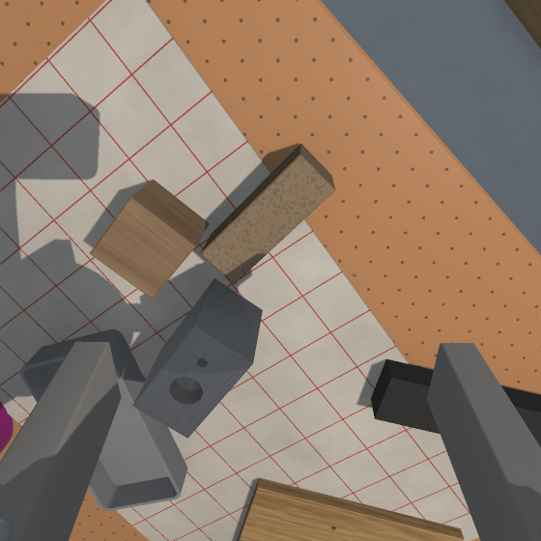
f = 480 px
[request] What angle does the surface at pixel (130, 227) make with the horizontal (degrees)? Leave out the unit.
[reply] 0
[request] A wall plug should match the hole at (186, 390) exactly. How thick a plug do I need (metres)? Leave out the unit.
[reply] 0.019
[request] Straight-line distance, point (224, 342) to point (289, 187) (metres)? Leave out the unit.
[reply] 0.090
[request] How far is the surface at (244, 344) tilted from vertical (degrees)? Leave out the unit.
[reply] 0
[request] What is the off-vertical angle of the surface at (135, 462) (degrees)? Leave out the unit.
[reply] 90
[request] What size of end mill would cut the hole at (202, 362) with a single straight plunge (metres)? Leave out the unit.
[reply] 0.006
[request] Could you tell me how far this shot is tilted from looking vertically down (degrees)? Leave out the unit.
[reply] 24
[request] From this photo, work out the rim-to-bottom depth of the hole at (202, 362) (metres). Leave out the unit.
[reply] 0.005
